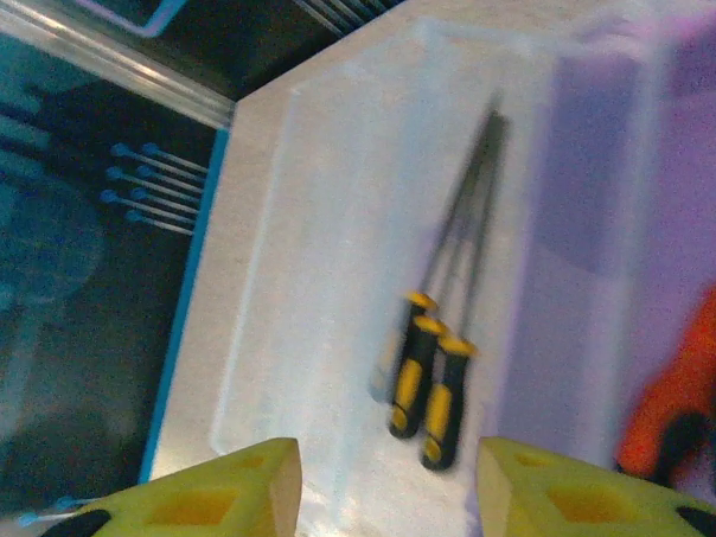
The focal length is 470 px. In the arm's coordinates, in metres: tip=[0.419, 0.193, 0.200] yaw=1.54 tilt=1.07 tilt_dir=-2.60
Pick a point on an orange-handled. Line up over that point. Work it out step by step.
Orange-handled: pixel (665, 433)
Where the gripper would land: (648, 463)
Offset right in the picture ≈ 0.010 m
Offset up in the picture ≈ 0.011 m
Picture right, in the arm's axes = (cos(yaw), sin(yaw)) = (cos(1.54), sin(1.54)) = (0.031, 1.000)
Picture up, in the arm's axes = (-sin(yaw), cos(yaw)) = (-1.000, 0.031)
Move = offset right × picture right + offset up × picture up = 0.010 × (0.031, 1.000) + 0.011 × (-1.000, 0.031) = (-0.011, 0.010) m
New position = tip + move = (0.419, 0.193) + (-0.011, 0.010) = (0.408, 0.203) m
Length of the move = √((-0.011)² + 0.010²) = 0.015 m
Lined up before the move (within 0.02 m)? 0.015 < 0.02, so yes
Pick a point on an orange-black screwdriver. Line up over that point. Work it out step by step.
Orange-black screwdriver: pixel (446, 406)
Where the gripper would land: (648, 463)
Offset right in the picture ≈ -0.063 m
Offset up in the picture ≈ 0.025 m
Picture right, in the arm's axes = (cos(yaw), sin(yaw)) = (cos(1.54), sin(1.54)) = (0.031, 1.000)
Picture up, in the arm's axes = (-sin(yaw), cos(yaw)) = (-1.000, 0.031)
Move = offset right × picture right + offset up × picture up = -0.063 × (0.031, 1.000) + 0.025 × (-1.000, 0.031) = (-0.027, -0.062) m
New position = tip + move = (0.419, 0.193) + (-0.027, -0.062) = (0.392, 0.131) m
Length of the move = √((-0.027)² + (-0.062)²) = 0.068 m
Lined up before the move (within 0.02 m)? 0.068 ≥ 0.02, so no
